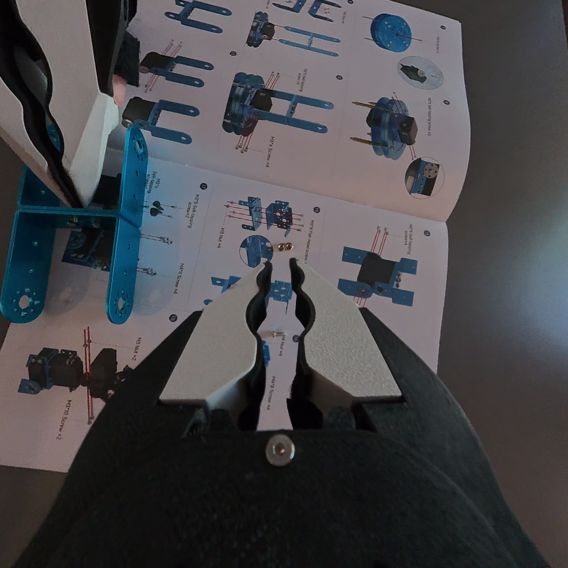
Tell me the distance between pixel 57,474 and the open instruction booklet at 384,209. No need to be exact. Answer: 28 centimetres
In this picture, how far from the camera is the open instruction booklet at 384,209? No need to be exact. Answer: 19 centimetres
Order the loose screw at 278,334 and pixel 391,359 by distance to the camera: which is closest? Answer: pixel 391,359
